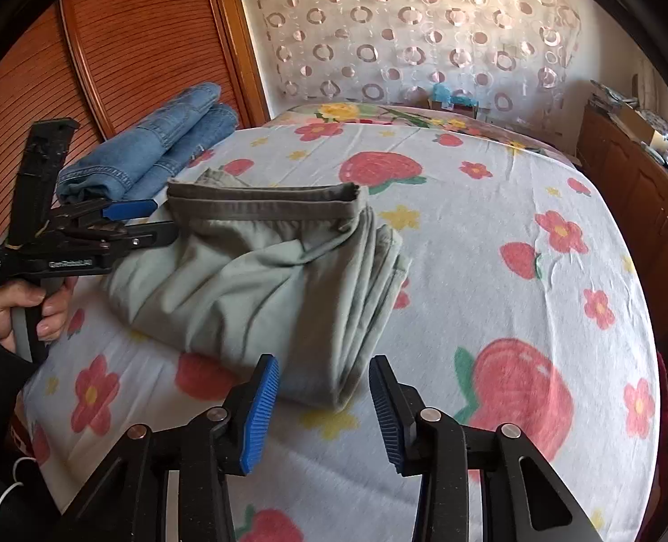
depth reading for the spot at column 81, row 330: 196 millimetres.
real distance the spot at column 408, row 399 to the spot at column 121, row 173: 376 millimetres.
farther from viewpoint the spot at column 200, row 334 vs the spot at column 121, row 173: The spot at column 121, row 173.
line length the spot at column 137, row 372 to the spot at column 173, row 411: 51 millimetres.
